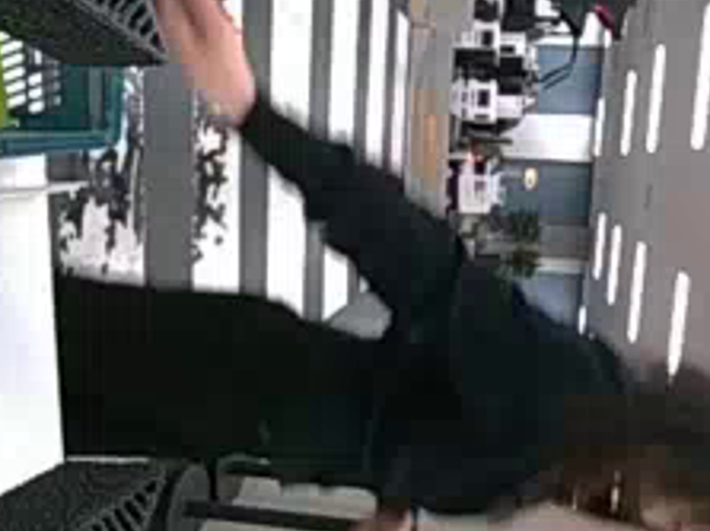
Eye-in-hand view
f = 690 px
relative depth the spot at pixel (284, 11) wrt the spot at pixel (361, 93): -1.5 metres
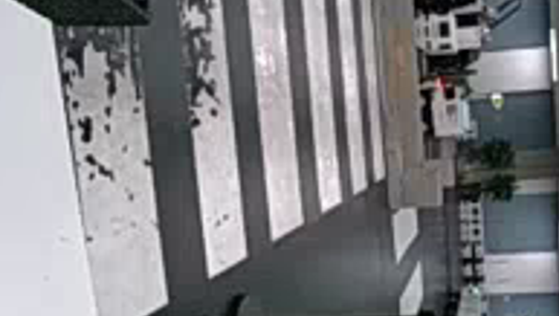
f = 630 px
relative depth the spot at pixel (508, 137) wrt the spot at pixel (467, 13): 4.5 metres
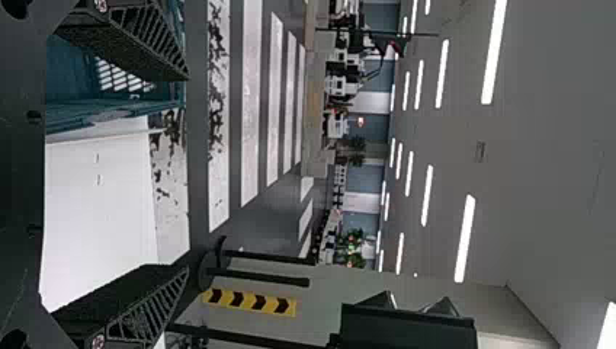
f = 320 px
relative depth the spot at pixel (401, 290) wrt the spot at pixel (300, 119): -3.4 metres
